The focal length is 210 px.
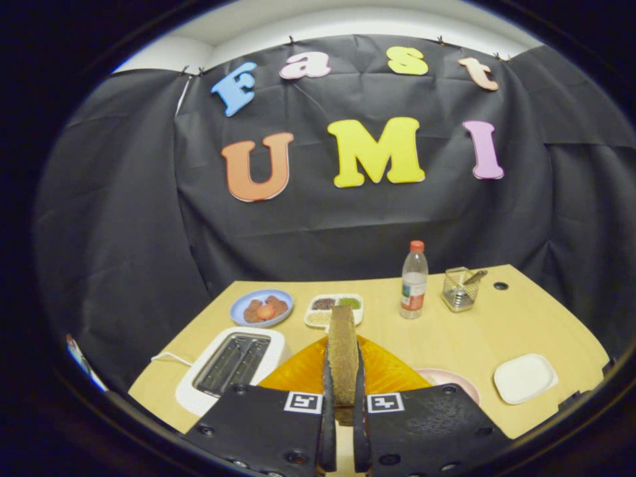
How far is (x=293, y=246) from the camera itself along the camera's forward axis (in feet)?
2.784

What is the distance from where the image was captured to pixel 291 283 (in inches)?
30.37

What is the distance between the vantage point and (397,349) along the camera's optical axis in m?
0.381

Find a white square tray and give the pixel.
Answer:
(525, 378)

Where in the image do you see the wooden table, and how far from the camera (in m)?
(518, 324), 0.306 m

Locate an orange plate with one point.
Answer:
(392, 373)

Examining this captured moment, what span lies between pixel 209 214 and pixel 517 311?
1172 mm

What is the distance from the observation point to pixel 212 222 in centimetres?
84.0

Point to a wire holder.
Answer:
(460, 289)

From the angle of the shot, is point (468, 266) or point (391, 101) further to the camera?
point (468, 266)

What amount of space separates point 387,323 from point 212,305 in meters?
0.581

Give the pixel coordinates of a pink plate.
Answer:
[448,377]

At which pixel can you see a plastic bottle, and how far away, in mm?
(414,279), 443 mm

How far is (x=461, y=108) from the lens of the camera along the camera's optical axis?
0.570 metres

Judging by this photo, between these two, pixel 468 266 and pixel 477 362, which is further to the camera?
pixel 468 266

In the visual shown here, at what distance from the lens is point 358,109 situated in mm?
680

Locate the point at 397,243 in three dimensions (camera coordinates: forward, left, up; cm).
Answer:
(78.7, -30.7, -2.2)

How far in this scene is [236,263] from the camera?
0.910 m

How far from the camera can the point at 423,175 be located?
27.85 inches

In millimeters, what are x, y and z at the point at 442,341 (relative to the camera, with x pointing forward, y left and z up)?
(365, -269, -269)

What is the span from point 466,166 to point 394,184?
12.72 inches

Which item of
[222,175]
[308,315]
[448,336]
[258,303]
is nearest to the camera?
[448,336]

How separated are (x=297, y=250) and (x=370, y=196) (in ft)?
1.222
